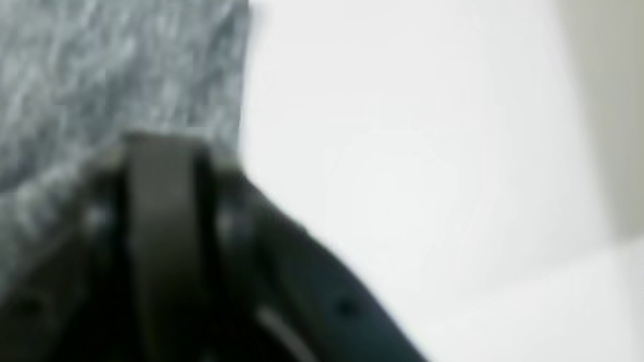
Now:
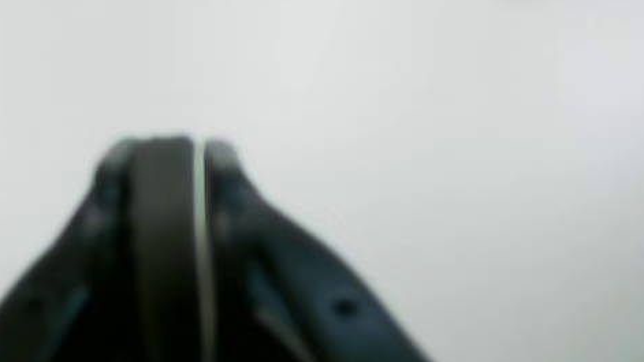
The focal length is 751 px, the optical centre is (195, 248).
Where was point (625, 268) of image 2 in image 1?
out of view
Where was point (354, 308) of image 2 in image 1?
on the gripper
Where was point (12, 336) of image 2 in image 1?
on the gripper
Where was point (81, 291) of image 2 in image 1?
on the gripper
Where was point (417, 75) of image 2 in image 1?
out of view
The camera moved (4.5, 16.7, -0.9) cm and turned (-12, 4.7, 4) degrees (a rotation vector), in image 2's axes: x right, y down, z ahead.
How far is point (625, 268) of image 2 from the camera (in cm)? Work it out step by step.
Match in image 1: out of view, so can't triangulate
Estimated depth ~ 23.4 cm
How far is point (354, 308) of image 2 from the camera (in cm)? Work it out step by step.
Match in image 1: it moves with the camera, so can't triangulate
Estimated depth ~ 8.3 cm
